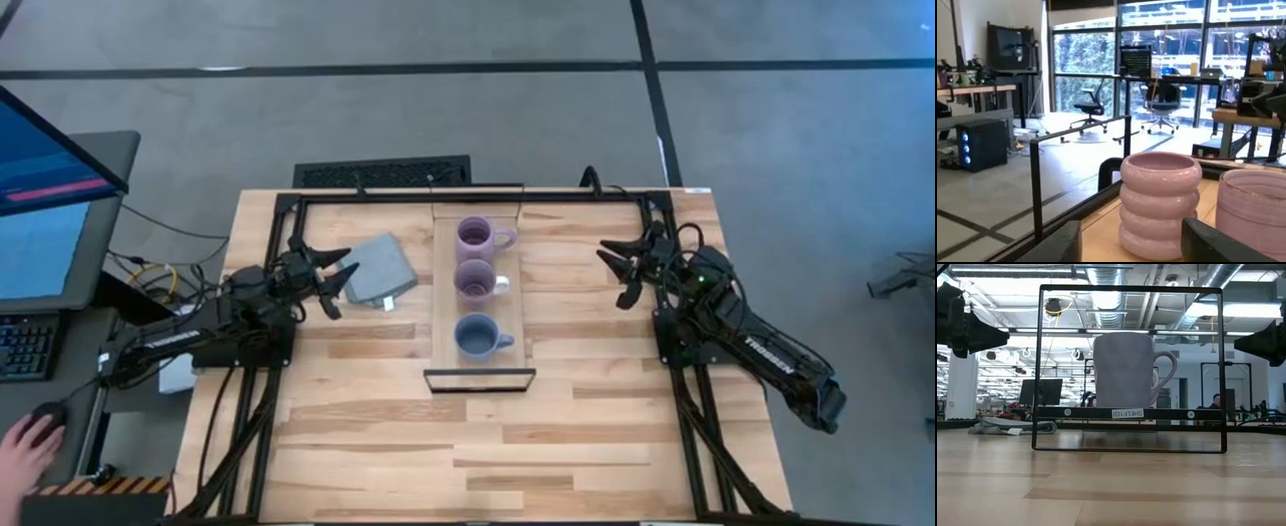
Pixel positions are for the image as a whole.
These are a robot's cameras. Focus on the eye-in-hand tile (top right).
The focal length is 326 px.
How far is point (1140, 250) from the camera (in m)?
0.353
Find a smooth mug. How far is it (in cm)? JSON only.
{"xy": [1268, 214], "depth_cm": 27.3}
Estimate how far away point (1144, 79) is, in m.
3.530
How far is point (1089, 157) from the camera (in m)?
3.448
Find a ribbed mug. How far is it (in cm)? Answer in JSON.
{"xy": [1160, 203], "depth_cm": 33.0}
